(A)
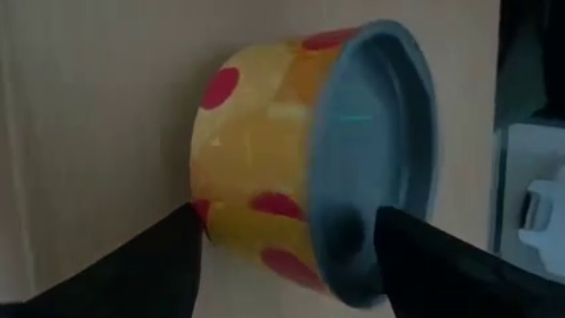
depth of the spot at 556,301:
6.5 centimetres.
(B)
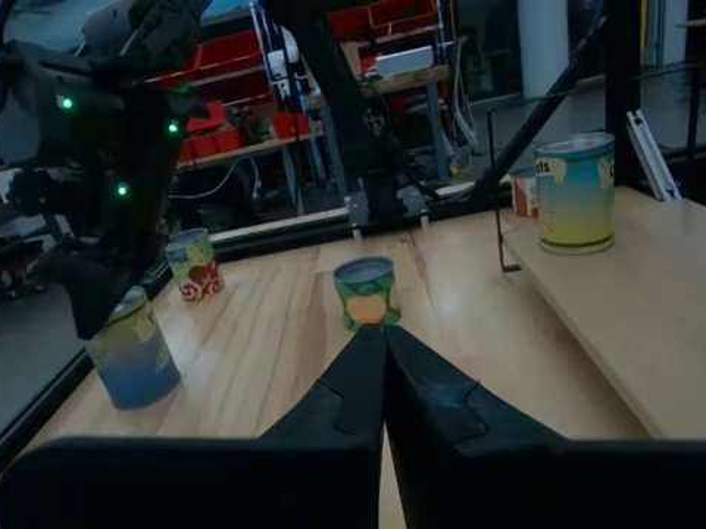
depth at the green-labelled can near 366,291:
46.9 centimetres.
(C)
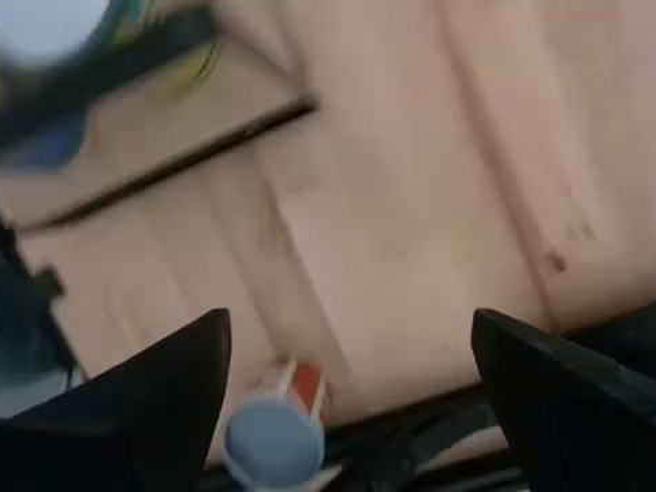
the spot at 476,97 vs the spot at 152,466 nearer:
The spot at 152,466.
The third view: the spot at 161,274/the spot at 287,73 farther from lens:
The spot at 161,274.
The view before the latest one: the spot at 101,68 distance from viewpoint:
31.3 centimetres.
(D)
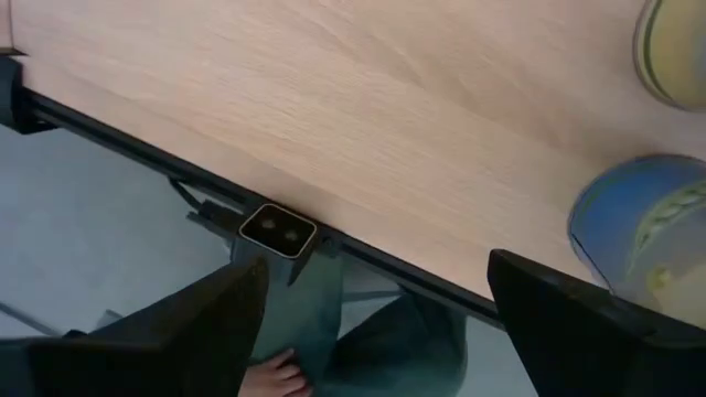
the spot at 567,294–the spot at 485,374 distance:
129.7 centimetres.
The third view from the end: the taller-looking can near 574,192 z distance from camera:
43.1 centimetres.
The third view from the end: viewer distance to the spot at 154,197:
37.6 centimetres.
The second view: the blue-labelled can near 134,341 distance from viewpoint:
42.0 centimetres.
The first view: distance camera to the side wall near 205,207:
10.4 centimetres.
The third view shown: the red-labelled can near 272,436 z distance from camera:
26.7 centimetres.
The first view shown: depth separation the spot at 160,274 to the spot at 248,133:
2.4 centimetres.
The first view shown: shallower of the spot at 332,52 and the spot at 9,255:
The spot at 332,52.
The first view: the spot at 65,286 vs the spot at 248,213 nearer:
The spot at 65,286.
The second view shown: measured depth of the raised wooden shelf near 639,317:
34.1 centimetres.
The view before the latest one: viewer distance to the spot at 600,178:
27.8 centimetres.
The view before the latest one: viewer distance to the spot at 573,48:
26.6 centimetres.
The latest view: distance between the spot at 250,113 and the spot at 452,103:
11.2 centimetres.
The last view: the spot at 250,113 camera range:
20.9 centimetres.
